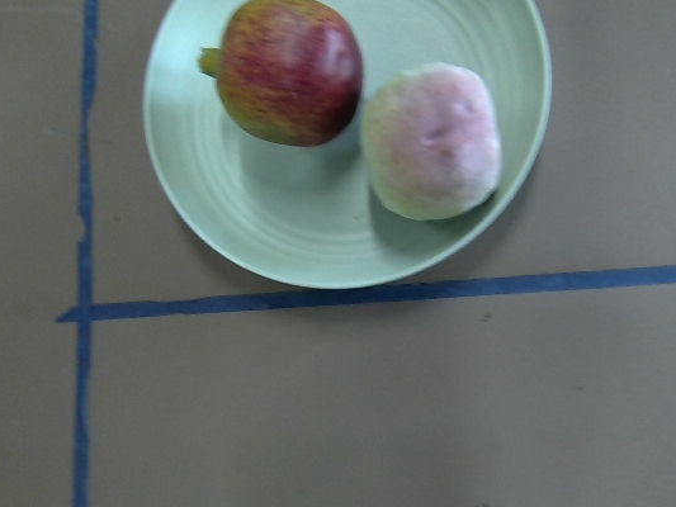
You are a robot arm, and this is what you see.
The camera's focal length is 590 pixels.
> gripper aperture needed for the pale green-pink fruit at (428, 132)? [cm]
Around 6.6cm across.
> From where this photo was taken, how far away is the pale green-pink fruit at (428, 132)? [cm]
27.7cm or so.
